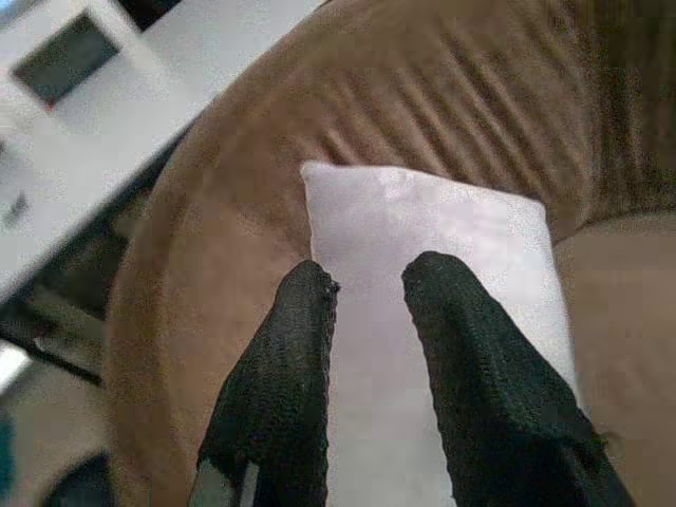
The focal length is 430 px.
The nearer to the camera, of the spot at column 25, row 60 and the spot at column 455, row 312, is the spot at column 455, row 312.
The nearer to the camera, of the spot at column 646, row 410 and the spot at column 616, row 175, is the spot at column 646, row 410.
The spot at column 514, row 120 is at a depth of 19.0 in.
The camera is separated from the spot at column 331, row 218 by 17.0 in.
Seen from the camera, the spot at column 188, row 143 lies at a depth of 18.9 in.
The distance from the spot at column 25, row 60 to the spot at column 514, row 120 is 43.6 in.
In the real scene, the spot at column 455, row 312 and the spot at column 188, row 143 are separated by 18.5 in, point to point.
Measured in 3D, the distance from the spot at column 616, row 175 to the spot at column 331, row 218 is 14.4 in.
